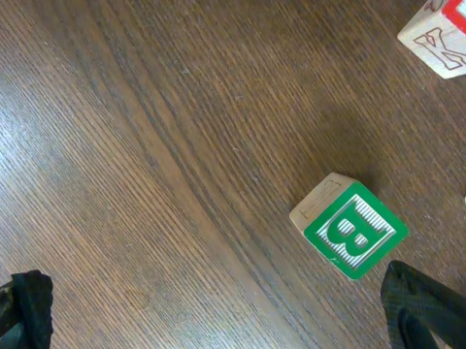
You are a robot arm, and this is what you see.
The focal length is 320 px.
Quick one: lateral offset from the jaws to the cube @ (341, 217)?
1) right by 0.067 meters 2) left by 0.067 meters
1) right by 0.067 meters
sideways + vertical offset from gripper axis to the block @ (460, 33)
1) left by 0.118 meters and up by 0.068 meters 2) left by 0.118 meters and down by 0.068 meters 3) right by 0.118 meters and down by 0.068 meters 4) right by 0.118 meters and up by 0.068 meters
4) right by 0.118 meters and up by 0.068 meters
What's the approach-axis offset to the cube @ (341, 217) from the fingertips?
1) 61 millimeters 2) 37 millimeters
1) 61 millimeters
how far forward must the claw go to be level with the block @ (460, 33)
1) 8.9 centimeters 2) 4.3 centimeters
1) 8.9 centimeters
